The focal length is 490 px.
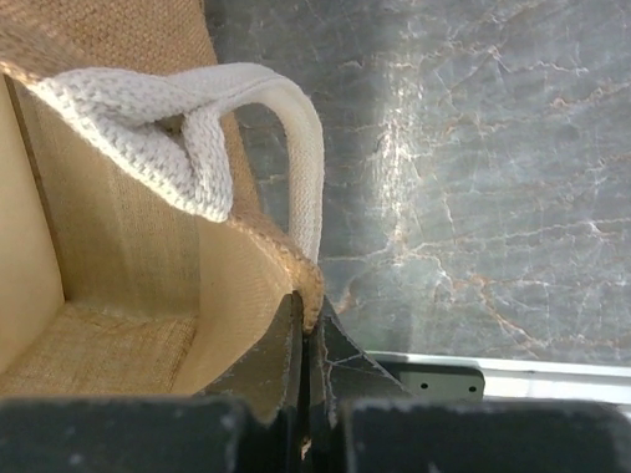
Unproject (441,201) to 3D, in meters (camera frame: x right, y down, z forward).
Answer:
(0.088, -0.025, 0.343)

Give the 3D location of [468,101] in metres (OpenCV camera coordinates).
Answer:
(0.098, -0.086, 0.313)

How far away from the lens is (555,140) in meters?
0.318

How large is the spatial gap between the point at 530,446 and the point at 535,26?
0.316m

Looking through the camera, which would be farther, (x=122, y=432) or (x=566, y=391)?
(x=566, y=391)

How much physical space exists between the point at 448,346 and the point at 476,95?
199 millimetres

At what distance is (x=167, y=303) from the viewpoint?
315mm

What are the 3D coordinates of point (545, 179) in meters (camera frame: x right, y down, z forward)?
(0.156, -0.038, 0.329)

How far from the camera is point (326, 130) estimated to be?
329 mm

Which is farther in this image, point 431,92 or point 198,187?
point 431,92

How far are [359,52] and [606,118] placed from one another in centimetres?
16.2

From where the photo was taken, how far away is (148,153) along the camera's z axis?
0.328 ft

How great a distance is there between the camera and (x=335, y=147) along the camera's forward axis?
1.094ft

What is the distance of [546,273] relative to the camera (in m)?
0.359

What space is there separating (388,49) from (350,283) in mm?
170

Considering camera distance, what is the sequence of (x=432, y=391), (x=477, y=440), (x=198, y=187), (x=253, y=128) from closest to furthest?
(x=477, y=440)
(x=198, y=187)
(x=253, y=128)
(x=432, y=391)

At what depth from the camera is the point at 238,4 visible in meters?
0.300

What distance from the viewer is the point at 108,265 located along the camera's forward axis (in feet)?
0.998

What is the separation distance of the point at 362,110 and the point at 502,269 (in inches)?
6.20

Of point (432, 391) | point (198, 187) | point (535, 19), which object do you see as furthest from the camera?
point (432, 391)

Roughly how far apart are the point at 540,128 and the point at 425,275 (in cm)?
12.9

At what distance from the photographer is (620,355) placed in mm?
384

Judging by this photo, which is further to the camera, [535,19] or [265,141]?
[265,141]
